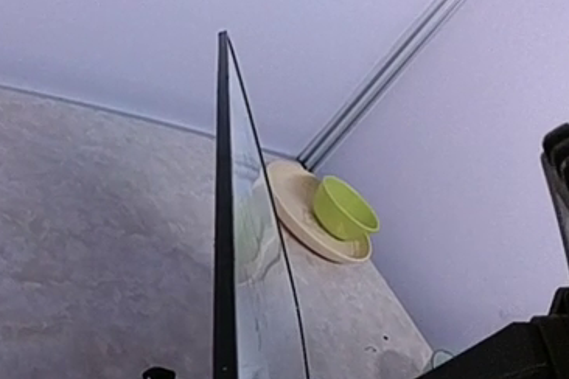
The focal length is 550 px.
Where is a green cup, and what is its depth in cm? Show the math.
Position in the image: (347, 216)
Endpoints: (317, 186), (365, 235)
Span in pixels = √((365 − 317)² + (235 − 186)²) = 69 px
True span ≈ 10.1 cm
Depth = focal length × true span ÷ span in pixels = 550 × 10.1 ÷ 69 = 80.5 cm
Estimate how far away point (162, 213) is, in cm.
58.8
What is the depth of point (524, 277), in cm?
74.6
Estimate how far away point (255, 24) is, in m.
0.714
